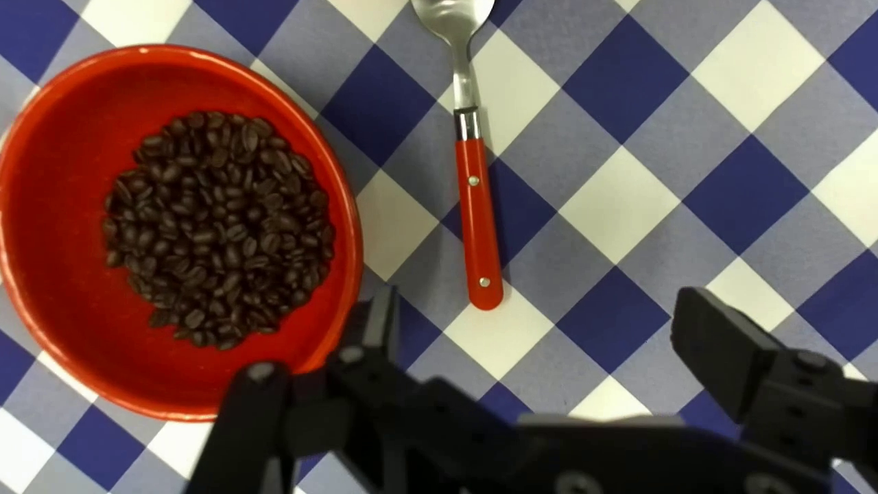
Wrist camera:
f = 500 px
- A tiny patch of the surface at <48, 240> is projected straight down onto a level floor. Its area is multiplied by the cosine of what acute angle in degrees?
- 67°
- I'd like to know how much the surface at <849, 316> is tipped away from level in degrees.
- 0°
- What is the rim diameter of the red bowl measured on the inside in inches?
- 6.1 inches
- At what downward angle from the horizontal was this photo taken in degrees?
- 77°
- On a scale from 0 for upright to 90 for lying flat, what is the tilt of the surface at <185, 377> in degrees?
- 17°
